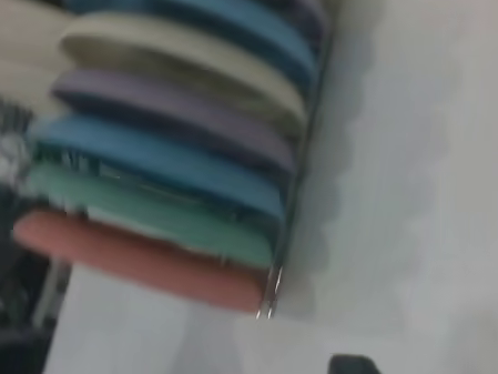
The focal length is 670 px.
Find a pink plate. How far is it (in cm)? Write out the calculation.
Location: (149, 261)
Edges: (18, 223), (261, 296)
Size in the image = √((261 - 18)² + (296 - 223)²) = 254 px
Real size ≈ 18.5 cm
Depth = focal length · real size / size in the image = 670 · 18.5 / 254 = 48.8 cm
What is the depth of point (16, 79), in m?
0.567
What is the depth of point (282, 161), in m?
0.455
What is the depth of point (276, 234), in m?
0.509
